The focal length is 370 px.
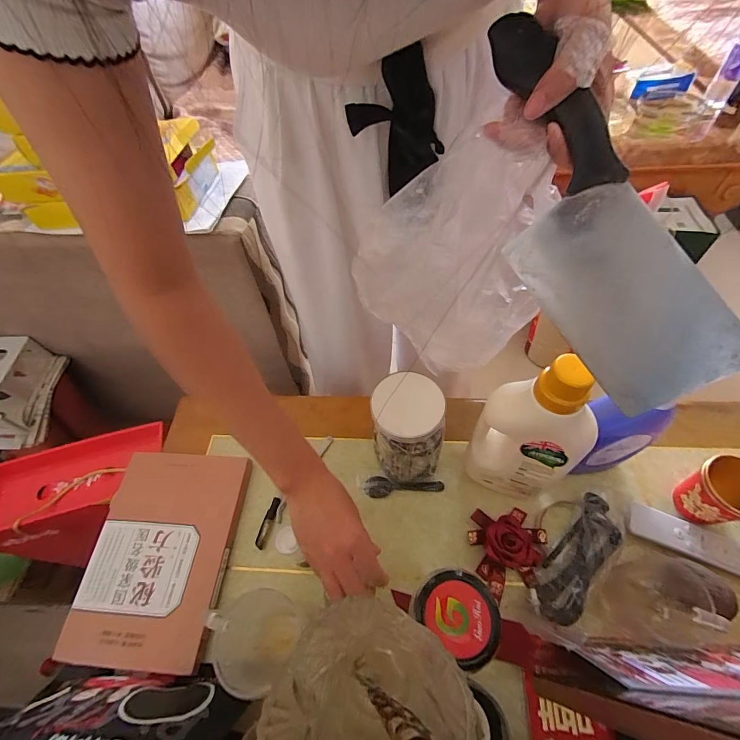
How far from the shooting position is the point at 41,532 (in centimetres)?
58.6

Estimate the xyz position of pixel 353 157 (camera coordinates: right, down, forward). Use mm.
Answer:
(-17, -211, 371)

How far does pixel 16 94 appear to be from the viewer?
187 mm

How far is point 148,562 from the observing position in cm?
45.3

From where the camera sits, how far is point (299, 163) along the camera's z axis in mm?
385

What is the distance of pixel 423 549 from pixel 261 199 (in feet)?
1.507

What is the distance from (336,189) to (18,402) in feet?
2.461

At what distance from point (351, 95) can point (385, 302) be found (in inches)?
7.18

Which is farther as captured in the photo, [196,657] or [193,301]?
[196,657]

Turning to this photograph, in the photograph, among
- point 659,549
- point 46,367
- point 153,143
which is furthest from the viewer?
point 46,367

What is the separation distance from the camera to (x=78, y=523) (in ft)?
2.022

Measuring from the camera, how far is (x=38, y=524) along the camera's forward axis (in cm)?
57.0

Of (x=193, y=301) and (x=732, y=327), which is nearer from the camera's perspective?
(x=732, y=327)

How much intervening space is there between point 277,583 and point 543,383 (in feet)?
1.251

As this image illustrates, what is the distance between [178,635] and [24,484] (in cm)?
40.5

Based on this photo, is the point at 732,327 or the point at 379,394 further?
the point at 379,394

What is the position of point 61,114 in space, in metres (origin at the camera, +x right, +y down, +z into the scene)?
(-0.165, -0.136, 0.199)

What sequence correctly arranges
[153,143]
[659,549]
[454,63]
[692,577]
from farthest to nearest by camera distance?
1. [659,549]
2. [692,577]
3. [454,63]
4. [153,143]

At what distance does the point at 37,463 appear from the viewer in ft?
2.009

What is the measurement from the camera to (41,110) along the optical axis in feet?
0.640

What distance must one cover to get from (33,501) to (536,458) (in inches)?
29.38

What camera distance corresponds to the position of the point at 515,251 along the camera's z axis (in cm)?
28.7

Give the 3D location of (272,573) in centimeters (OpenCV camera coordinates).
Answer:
(-12.0, 24.8, 45.6)
